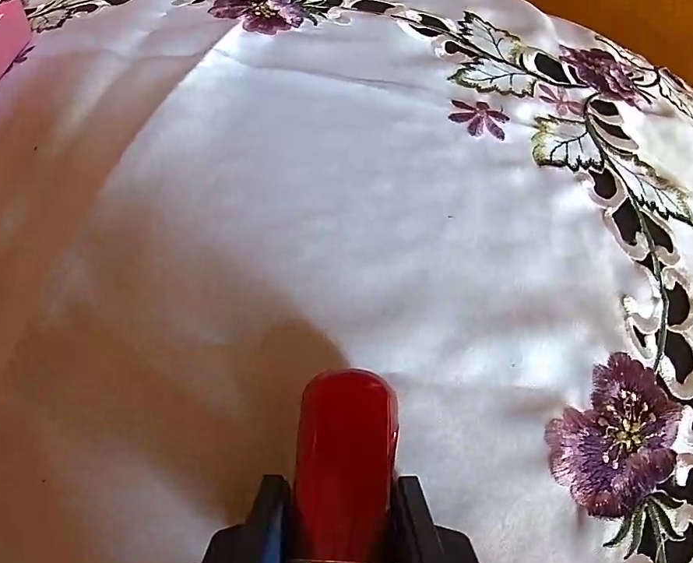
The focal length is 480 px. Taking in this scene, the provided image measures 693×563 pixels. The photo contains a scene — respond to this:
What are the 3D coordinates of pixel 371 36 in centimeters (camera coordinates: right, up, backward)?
(1.4, 13.5, -23.8)

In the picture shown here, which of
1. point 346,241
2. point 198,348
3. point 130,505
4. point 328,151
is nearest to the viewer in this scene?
point 130,505

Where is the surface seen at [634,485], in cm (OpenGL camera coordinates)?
(9.5, -6.2, -12.5)

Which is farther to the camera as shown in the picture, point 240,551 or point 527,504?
point 527,504

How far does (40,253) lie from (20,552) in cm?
10.0

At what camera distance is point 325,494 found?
101 mm

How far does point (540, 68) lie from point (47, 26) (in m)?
0.303

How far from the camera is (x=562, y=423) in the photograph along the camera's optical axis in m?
0.135

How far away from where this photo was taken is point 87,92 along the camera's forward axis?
0.195 metres

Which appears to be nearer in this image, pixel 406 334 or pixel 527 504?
pixel 527 504

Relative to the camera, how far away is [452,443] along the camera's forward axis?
128mm

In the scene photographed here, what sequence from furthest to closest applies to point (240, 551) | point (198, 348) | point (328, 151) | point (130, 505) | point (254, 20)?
point (254, 20) > point (328, 151) > point (198, 348) > point (130, 505) > point (240, 551)

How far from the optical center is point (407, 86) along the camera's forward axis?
0.710 ft

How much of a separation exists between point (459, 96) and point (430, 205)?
7.9 centimetres

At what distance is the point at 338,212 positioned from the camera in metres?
0.169

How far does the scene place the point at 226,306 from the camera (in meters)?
0.144

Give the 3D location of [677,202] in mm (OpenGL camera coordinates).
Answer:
(169, 48, -203)

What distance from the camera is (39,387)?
0.397 ft

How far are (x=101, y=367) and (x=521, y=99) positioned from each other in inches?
8.78

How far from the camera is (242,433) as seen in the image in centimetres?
12.4

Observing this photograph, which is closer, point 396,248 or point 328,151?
point 396,248

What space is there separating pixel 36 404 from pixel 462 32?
11.06 inches

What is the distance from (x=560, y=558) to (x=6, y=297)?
197mm
